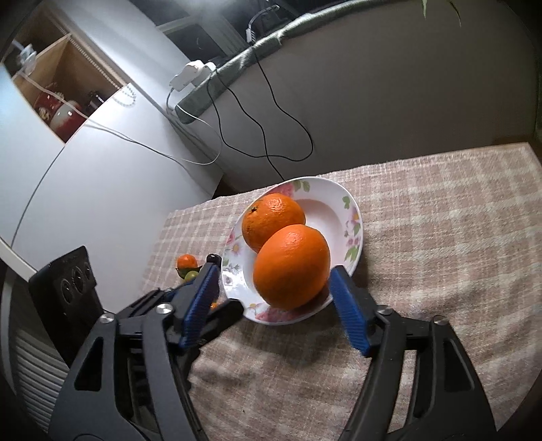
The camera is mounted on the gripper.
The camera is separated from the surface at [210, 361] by 9 inches.
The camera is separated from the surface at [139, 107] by 20 inches.
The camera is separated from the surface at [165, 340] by 2 inches.
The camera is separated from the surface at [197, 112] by 22 inches.
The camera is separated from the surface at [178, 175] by 25 inches.
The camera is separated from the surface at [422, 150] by 19 inches.
